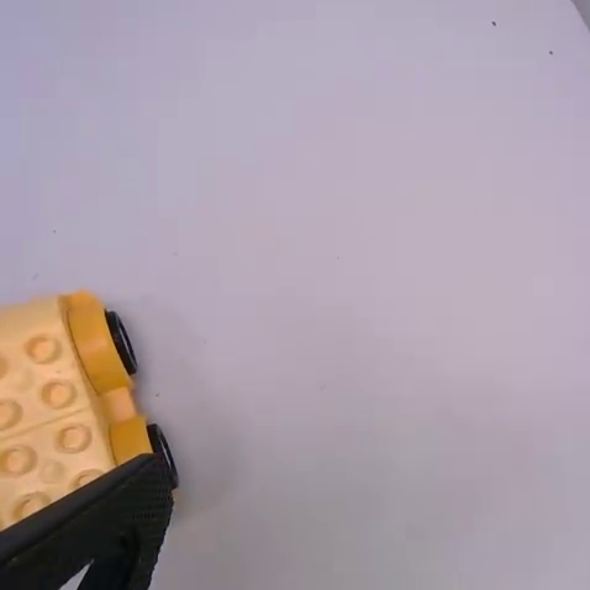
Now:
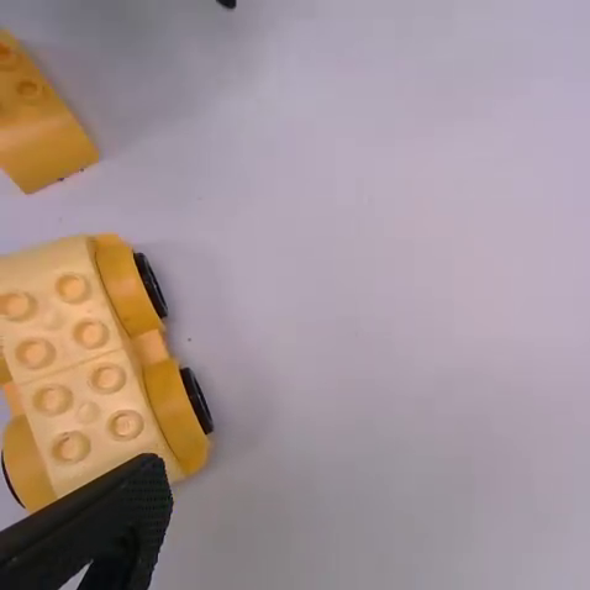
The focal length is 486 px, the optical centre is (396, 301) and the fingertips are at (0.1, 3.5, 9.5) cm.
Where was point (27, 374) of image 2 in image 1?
out of view
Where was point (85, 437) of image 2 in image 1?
[48, 498]
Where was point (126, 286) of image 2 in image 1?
[96, 344]
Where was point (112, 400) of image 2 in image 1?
[77, 459]
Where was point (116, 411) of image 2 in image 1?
[80, 471]
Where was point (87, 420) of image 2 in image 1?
[50, 480]
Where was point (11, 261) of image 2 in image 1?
out of view
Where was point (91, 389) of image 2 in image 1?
[56, 449]
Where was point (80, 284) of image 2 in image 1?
[51, 345]
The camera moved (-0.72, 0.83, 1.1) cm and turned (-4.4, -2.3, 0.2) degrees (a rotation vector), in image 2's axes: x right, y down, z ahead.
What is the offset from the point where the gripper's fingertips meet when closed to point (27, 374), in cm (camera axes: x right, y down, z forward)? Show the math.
In image 1: out of view, so can't triangulate
Depth ~ 14.8 cm
Right of the camera ~ -11.4 cm
Down from the camera ~ 2.2 cm
From the fingertips = (right, down, depth) - fingertips = (-11.4, 2.2, 14.8) - (0.1, 3.5, 9.5) = (-11.5, -1.3, 5.3) cm
Would closing now pinch that exact spot? no
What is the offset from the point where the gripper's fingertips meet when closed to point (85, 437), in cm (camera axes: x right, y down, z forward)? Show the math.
In image 1: (48, 498)
Lens distortion: small, but the point shifts too little to triangulate reliably
Depth ~ 15.0 cm
Right of the camera = (x - centre x) * depth / focal length = (85 - 396) * 15.0 / 486 = -9.6 cm
Down from the camera = (y - centre y) * depth / focal length = (437 - 301) * 15.0 / 486 = 4.2 cm
From the fingertips = (right, down, depth) - fingertips = (-9.6, 4.2, 15.0) - (0.1, 3.5, 9.5) = (-9.7, 0.7, 5.5) cm
Would closing now pinch that exact spot? no
